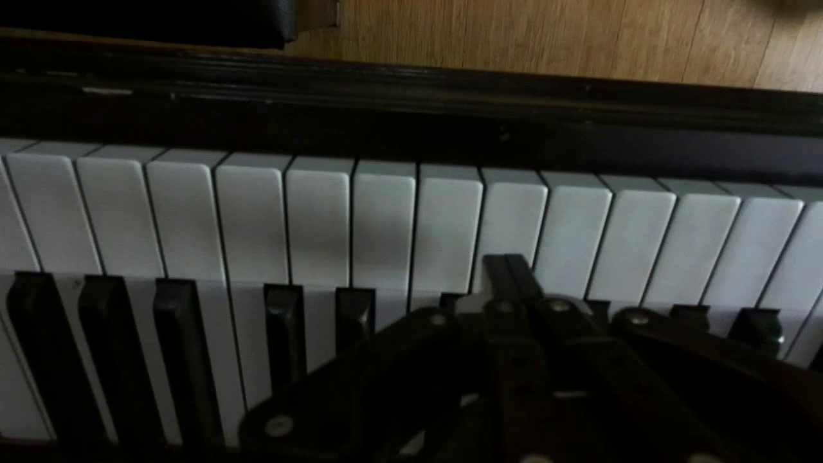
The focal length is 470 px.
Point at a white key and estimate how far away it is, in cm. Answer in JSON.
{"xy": [384, 179], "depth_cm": 16.7}
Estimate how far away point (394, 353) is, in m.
0.11
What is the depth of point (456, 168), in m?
0.18
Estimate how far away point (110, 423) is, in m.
0.22
